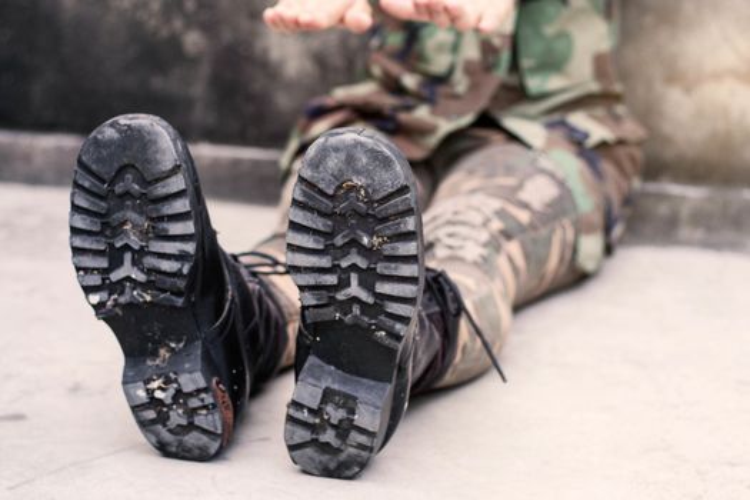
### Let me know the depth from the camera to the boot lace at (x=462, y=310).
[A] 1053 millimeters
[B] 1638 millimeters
B

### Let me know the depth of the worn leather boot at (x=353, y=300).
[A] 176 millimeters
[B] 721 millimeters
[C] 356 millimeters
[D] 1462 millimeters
D

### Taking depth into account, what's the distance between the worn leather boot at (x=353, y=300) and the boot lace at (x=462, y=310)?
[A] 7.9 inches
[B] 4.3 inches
A

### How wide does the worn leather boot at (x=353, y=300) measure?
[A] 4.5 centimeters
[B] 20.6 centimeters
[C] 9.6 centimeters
C

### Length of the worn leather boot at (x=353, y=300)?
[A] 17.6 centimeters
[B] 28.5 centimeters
B

